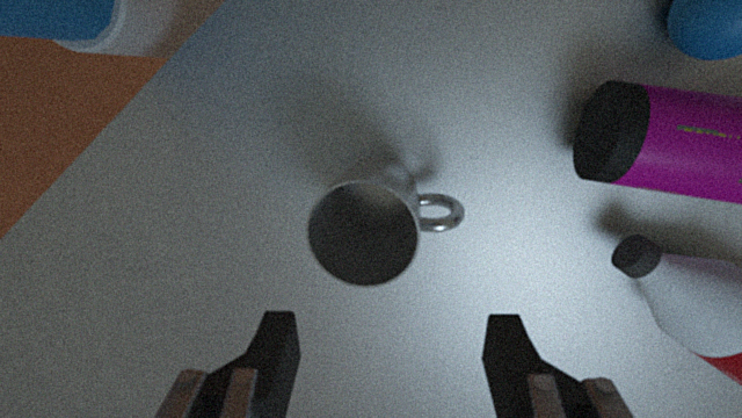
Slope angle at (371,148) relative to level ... 0 degrees
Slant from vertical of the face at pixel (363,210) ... 90 degrees
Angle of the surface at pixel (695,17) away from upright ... 28 degrees
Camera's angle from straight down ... 20 degrees
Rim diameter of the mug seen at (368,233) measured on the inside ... 2.8 in
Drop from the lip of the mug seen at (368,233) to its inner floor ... 3.5 in
